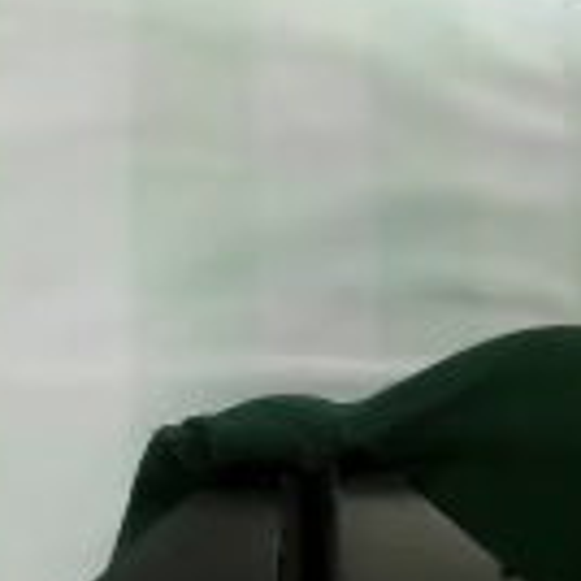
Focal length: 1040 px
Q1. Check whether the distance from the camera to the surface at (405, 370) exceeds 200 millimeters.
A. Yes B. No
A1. A

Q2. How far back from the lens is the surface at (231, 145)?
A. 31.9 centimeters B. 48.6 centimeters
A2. A

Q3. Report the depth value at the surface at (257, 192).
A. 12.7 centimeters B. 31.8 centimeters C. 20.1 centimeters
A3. B

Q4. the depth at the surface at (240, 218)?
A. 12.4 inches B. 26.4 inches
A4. A

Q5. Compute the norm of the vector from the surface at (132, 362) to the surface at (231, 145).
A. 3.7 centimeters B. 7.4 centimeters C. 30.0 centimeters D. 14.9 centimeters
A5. B

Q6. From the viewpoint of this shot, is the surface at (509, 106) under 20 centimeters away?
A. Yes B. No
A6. B

